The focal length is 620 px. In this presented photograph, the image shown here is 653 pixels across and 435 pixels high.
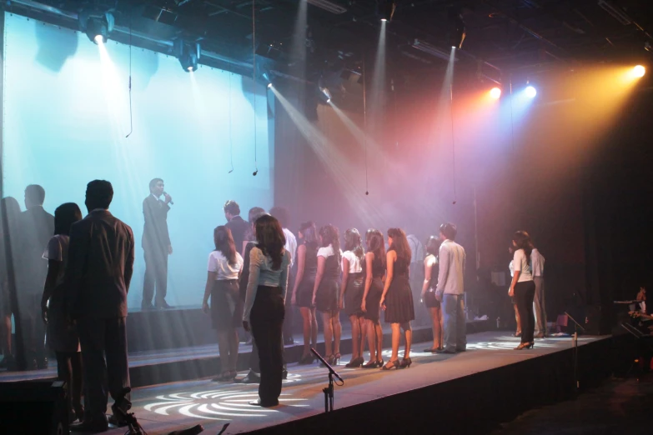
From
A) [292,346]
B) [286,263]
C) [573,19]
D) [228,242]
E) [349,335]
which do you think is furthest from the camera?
[573,19]

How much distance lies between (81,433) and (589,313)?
826 centimetres

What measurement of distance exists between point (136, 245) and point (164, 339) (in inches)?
61.6

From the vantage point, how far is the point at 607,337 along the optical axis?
30.7 ft

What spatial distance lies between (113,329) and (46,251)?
0.82 meters

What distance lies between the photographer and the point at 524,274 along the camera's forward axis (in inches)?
323

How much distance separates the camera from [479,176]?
14.1 m

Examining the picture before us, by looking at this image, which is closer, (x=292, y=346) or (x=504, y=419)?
(x=504, y=419)

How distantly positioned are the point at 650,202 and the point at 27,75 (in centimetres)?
1126

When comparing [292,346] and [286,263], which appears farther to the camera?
[292,346]

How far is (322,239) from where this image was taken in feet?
22.3

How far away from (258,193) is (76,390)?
6316 millimetres

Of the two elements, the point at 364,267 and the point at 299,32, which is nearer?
the point at 364,267

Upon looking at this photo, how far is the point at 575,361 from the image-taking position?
7957 millimetres

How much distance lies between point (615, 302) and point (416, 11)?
20.8 feet

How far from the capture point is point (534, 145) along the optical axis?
13562 millimetres

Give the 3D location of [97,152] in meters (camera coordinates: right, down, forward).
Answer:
(-3.10, -0.89, 8.37)

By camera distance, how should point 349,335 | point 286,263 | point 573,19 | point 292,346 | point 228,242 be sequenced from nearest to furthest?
1. point 286,263
2. point 228,242
3. point 292,346
4. point 349,335
5. point 573,19

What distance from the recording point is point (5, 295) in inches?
250

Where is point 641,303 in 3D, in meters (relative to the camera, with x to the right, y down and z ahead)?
(5.25, 1.44, 10.29)

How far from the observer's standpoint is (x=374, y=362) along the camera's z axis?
6.80 metres

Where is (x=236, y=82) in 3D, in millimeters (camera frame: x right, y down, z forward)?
(-1510, -2273, 10367)

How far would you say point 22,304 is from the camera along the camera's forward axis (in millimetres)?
6191
